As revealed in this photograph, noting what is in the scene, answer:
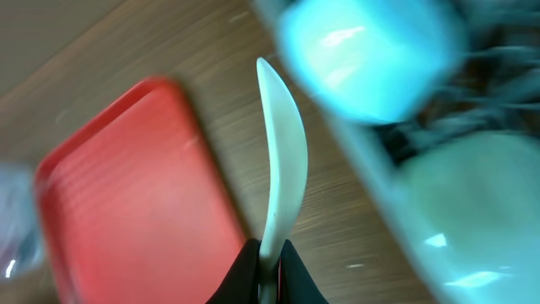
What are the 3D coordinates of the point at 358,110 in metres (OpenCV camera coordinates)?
(0.061, -0.028, 0.183)

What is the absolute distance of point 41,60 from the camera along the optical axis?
1.458ft

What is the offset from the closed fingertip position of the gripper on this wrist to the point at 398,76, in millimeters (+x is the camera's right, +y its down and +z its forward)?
(80, -80, 69)

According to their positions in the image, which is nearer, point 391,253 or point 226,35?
point 391,253

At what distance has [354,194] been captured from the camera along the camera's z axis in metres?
0.268

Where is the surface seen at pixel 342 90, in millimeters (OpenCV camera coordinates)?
(49, -39, 177)

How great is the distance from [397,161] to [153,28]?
1.150 feet

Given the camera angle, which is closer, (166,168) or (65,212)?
(166,168)

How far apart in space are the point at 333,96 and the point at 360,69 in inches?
0.95

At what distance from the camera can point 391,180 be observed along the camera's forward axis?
0.253 meters

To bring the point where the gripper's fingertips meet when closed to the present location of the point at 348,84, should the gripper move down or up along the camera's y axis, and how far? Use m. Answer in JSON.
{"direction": "up", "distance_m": 0.078}

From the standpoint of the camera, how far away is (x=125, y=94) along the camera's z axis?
1.177 ft

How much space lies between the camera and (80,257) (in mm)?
393

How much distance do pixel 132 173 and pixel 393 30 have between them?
0.345 metres

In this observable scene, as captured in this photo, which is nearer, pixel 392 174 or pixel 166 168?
pixel 392 174

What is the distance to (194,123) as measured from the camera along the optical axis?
339 mm

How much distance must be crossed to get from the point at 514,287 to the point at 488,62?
0.557ft

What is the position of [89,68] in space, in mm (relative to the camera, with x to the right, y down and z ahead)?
(-269, -125, 412)

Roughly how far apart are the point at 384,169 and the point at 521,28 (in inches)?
5.99

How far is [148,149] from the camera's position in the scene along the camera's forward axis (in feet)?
1.179

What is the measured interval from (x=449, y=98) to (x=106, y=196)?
423 mm

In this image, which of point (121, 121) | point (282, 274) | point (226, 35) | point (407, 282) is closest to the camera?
point (282, 274)

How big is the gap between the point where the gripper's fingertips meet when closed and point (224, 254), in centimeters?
23.7

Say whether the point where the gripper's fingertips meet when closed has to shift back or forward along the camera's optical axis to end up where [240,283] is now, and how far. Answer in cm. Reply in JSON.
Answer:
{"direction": "back", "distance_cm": 3.3}

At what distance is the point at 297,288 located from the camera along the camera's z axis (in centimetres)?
6.0

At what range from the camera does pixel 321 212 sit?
0.913 ft

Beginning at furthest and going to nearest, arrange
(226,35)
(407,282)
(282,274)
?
(226,35), (407,282), (282,274)
